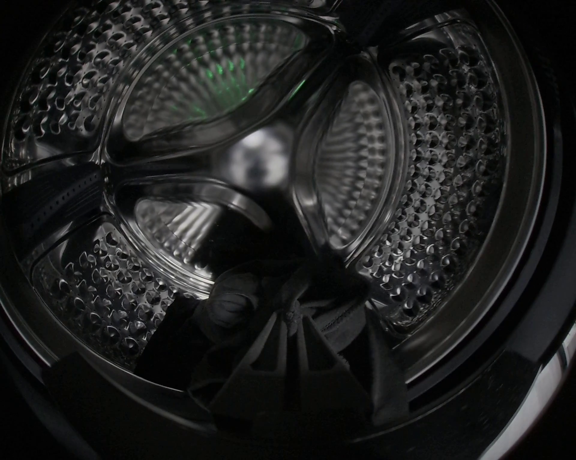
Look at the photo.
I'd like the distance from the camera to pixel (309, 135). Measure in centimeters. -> ~17.7cm
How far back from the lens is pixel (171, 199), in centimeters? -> ~19.0cm
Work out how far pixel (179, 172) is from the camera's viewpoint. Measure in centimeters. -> ~17.1cm
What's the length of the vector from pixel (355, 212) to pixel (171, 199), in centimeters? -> ~30.8cm
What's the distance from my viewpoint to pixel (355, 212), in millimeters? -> ~280mm
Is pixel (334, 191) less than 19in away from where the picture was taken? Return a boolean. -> True
